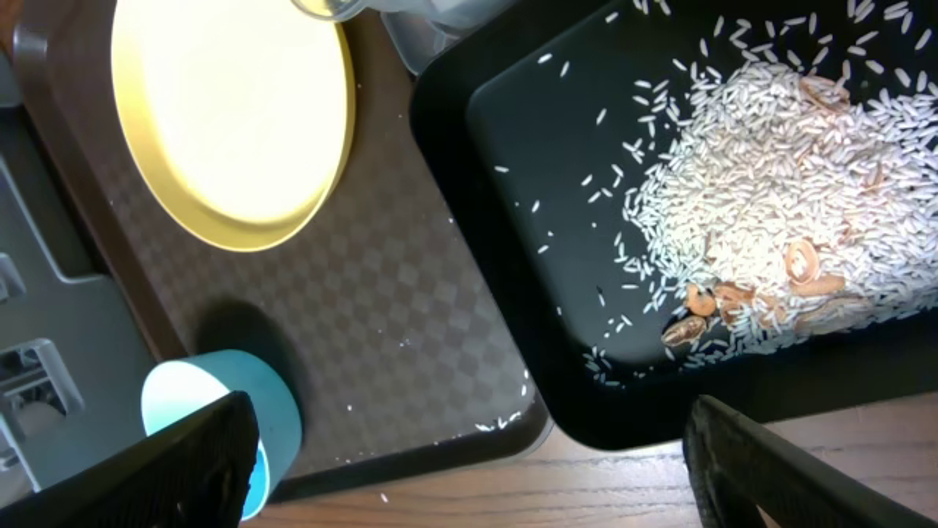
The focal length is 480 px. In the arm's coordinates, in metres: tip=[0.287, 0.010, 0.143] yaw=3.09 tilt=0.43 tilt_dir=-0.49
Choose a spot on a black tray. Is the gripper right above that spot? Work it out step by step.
Black tray: at (500, 115)
Going straight down, the gripper lands at: (588, 262)
Gap right in the picture ≈ -0.047 m
Gap up in the picture ≈ 0.070 m
Picture right, in the arm's axes = (cos(yaw), sin(yaw)) = (cos(3.09), sin(3.09)) = (-0.999, 0.052)
Picture up, in the arm's axes = (-sin(yaw), cos(yaw)) = (-0.052, -0.999)
Move = gap right × picture right + gap up × picture up = -0.047 × (-0.999, 0.052) + 0.070 × (-0.052, -0.999) = (0.043, -0.072) m
New position = tip + move = (0.287, 0.010) + (0.043, -0.072) = (0.330, -0.062) m
Length of the move = √(0.043² + (-0.072)²) = 0.084 m
Lined up (within 0.02 m)? 0.084 ≥ 0.02, so no
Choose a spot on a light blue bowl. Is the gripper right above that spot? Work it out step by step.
Light blue bowl: at (186, 382)
Going straight down, the gripper lands at: (588, 262)
Gap right in the picture ≈ -0.250 m
Gap up in the picture ≈ -0.099 m
Picture right, in the arm's axes = (cos(yaw), sin(yaw)) = (cos(3.09), sin(3.09)) = (-0.999, 0.052)
Picture up, in the arm's axes = (-sin(yaw), cos(yaw)) = (-0.052, -0.999)
Move = gap right × picture right + gap up × picture up = -0.250 × (-0.999, 0.052) + (-0.099) × (-0.052, -0.999) = (0.255, 0.086) m
New position = tip + move = (0.287, 0.010) + (0.255, 0.086) = (0.542, 0.096) m
Length of the move = √(0.255² + 0.086²) = 0.269 m
Lined up (within 0.02 m)? 0.269 ≥ 0.02, so no
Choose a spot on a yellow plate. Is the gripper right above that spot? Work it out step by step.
Yellow plate: at (232, 66)
Going straight down, the gripper lands at: (588, 262)
Gap right in the picture ≈ -0.219 m
Gap up in the picture ≈ 0.101 m
Picture right, in the arm's axes = (cos(yaw), sin(yaw)) = (cos(3.09), sin(3.09)) = (-0.999, 0.052)
Picture up, in the arm's axes = (-sin(yaw), cos(yaw)) = (-0.052, -0.999)
Move = gap right × picture right + gap up × picture up = -0.219 × (-0.999, 0.052) + 0.101 × (-0.052, -0.999) = (0.214, -0.112) m
New position = tip + move = (0.287, 0.010) + (0.214, -0.112) = (0.501, -0.102) m
Length of the move = √(0.214² + (-0.112)²) = 0.242 m
Lined up (within 0.02 m)? 0.242 ≥ 0.02, so no
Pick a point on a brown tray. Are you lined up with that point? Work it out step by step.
Brown tray: at (359, 305)
Going straight down, the gripper lands at: (588, 262)
Gap right in the picture ≈ -0.137 m
Gap up in the picture ≈ -0.042 m
Picture right, in the arm's axes = (cos(yaw), sin(yaw)) = (cos(3.09), sin(3.09)) = (-0.999, 0.052)
Picture up, in the arm's axes = (-sin(yaw), cos(yaw)) = (-0.052, -0.999)
Move = gap right × picture right + gap up × picture up = -0.137 × (-0.999, 0.052) + (-0.042) × (-0.052, -0.999) = (0.139, 0.035) m
New position = tip + move = (0.287, 0.010) + (0.139, 0.035) = (0.426, 0.045) m
Length of the move = √(0.139² + 0.035²) = 0.143 m
Lined up (within 0.02 m)? 0.143 ≥ 0.02, so no
